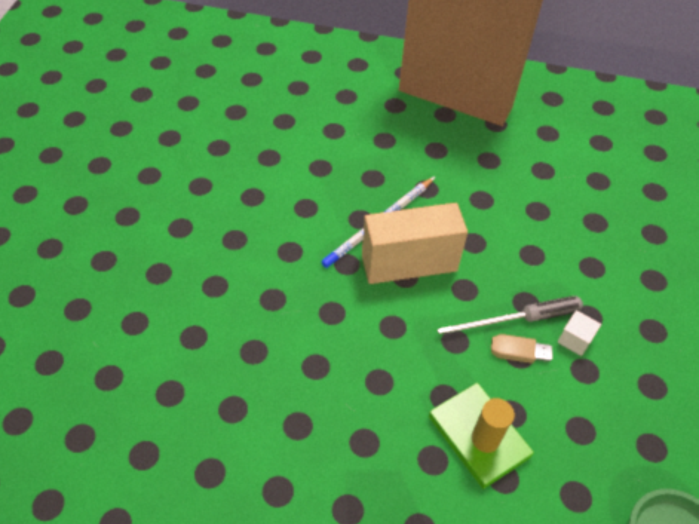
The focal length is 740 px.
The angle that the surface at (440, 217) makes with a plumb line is 90°.
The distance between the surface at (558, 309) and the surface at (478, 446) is 13.6 cm.
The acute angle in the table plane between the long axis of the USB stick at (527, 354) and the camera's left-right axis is 9°.
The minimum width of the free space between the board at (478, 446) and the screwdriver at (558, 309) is 4.6 cm.
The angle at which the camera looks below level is 54°.
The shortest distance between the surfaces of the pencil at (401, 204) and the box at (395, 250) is 0.9 cm.
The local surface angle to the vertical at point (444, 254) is 0°.
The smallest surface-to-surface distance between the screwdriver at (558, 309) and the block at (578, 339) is 0.6 cm.
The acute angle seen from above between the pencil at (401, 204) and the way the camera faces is 42°.
